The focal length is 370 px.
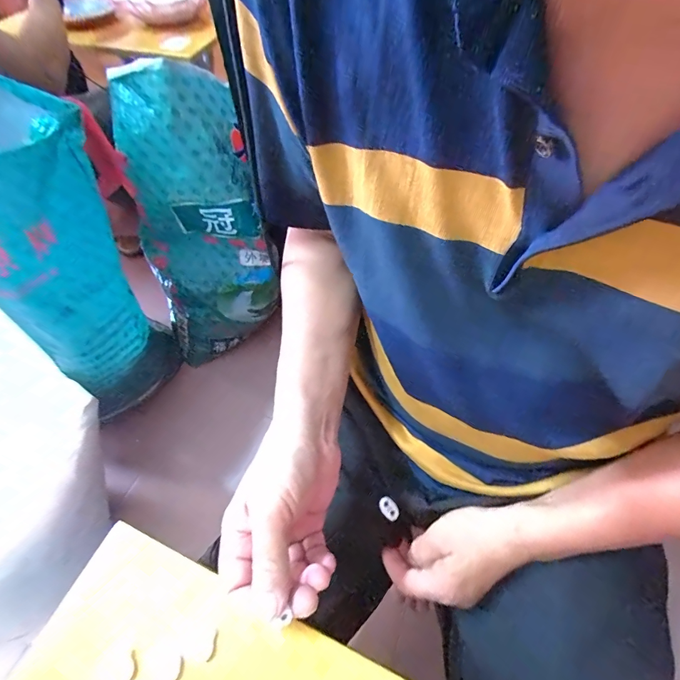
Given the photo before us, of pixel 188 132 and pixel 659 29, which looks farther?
pixel 188 132

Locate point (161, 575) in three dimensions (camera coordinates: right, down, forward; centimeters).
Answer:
(-12.9, 17.0, 26.6)

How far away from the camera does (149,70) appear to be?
1.742 feet

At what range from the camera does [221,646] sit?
0.247 metres

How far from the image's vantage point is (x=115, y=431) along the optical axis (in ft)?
2.530

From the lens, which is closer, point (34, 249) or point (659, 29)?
point (659, 29)

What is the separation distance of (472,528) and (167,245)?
2.287ft

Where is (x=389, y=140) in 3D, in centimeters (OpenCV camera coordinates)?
(2.7, -11.0, 20.3)

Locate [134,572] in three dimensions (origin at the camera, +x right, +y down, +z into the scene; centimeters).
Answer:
(-14.9, 16.7, 26.7)

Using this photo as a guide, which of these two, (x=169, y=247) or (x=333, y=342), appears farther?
(x=169, y=247)

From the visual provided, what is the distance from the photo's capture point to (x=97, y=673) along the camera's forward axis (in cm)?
23.7

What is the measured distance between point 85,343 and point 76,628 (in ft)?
1.543

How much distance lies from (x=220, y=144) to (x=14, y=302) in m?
0.378

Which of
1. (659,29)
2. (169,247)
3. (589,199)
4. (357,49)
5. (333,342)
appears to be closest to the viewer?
(659,29)

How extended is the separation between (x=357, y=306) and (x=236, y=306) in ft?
1.659

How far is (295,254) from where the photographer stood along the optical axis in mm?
364

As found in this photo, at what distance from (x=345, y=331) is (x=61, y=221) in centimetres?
47.2

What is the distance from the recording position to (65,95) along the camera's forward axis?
0.723 meters

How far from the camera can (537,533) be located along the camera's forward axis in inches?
11.80

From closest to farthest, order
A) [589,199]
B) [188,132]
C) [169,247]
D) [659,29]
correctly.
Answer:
1. [659,29]
2. [589,199]
3. [188,132]
4. [169,247]

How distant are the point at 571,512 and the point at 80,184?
0.723 meters

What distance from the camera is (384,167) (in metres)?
0.214

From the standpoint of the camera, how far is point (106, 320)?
2.036ft
